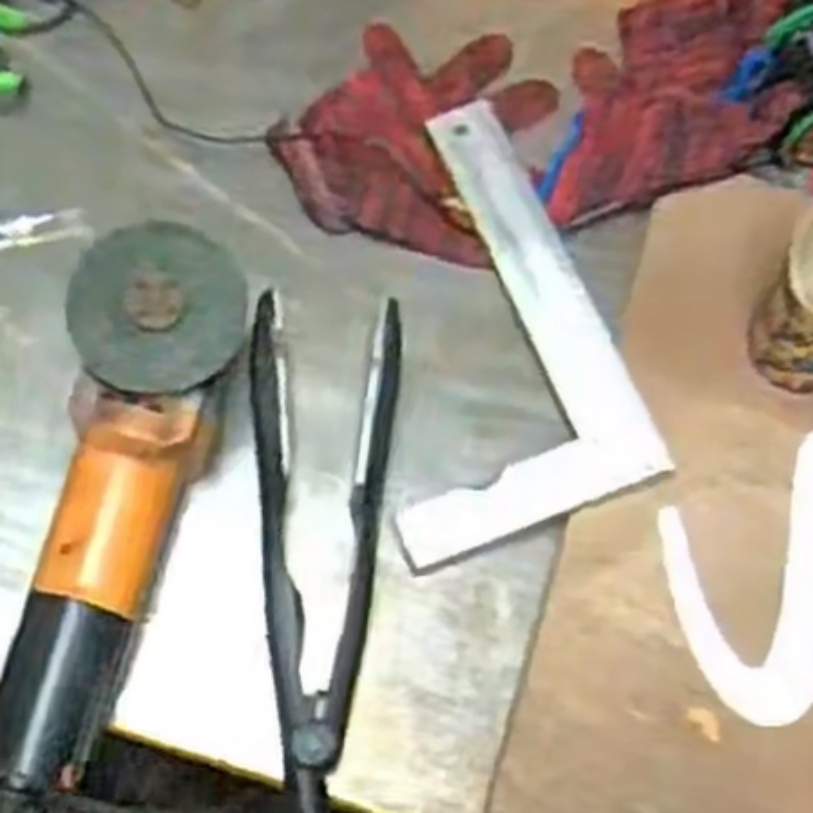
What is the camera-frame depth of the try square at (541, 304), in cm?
75.6
